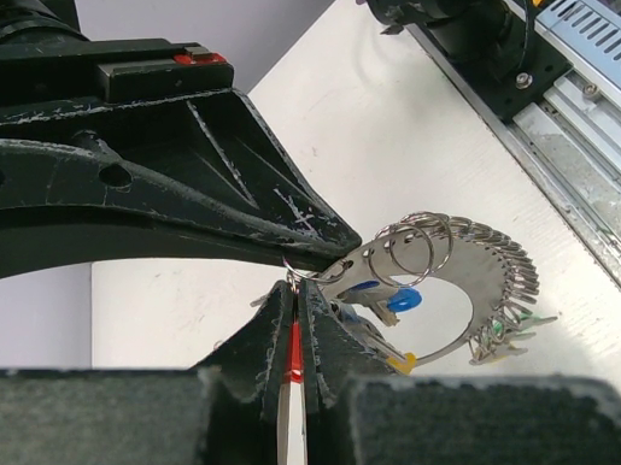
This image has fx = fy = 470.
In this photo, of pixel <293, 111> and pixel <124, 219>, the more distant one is pixel <293, 111>.
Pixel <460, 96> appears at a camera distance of 463 mm.
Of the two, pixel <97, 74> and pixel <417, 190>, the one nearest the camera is pixel <97, 74>.
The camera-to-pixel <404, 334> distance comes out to 419 mm.
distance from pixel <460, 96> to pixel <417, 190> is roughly 101 mm
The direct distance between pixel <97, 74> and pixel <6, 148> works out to 45 mm.
